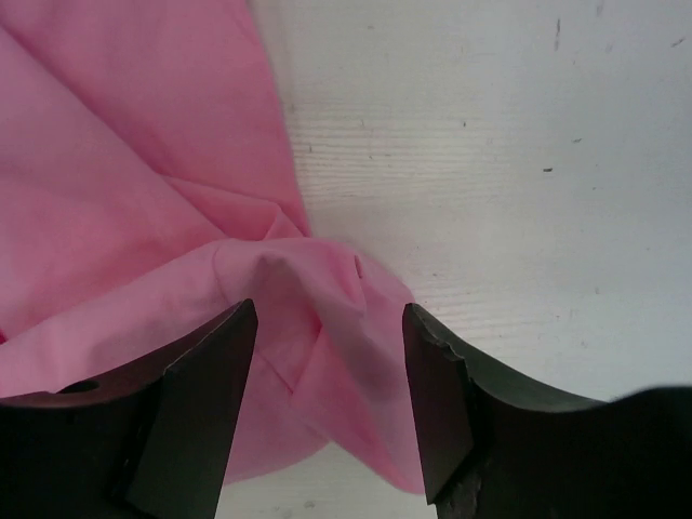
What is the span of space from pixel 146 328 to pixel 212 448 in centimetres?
6.8

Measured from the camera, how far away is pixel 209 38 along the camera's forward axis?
0.21 metres

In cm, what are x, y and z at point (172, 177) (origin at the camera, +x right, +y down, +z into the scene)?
(-8.9, -4.5, 21.5)

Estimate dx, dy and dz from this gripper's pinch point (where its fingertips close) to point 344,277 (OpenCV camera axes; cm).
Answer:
(0.6, -1.2, 2.6)

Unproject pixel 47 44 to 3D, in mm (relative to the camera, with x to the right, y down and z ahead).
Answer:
(-142, -105, 198)

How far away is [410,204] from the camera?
8.93 inches

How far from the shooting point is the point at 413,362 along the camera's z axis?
0.426 ft

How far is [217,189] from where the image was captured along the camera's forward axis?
0.728 feet

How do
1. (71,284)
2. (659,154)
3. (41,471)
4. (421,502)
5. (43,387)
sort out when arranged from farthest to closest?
1. (421,502)
2. (659,154)
3. (71,284)
4. (43,387)
5. (41,471)

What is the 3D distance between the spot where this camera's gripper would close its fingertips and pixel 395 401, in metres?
0.06

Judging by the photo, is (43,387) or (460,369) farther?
(43,387)

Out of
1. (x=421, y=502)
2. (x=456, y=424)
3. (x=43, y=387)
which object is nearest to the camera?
(x=456, y=424)

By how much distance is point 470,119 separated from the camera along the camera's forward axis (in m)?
0.22

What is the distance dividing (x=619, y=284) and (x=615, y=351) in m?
0.04

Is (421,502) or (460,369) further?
(421,502)

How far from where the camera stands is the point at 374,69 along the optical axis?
0.22m

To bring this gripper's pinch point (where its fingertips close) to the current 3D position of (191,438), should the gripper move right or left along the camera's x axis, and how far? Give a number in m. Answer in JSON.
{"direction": "left", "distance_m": 0.027}

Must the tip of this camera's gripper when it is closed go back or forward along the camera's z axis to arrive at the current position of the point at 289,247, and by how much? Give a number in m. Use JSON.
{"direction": "forward", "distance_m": 0.020}

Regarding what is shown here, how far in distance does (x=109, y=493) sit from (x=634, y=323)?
0.27 metres

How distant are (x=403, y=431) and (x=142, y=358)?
13.0 cm

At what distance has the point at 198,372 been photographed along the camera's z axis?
0.09m

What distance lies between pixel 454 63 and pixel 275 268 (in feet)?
0.47

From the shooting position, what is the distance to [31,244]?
196 millimetres

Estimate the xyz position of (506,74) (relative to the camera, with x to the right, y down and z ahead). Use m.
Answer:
(0.083, -0.100, 0.218)

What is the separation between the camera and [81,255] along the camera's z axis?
0.20 m

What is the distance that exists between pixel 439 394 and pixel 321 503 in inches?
7.69

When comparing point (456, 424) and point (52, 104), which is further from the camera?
point (52, 104)
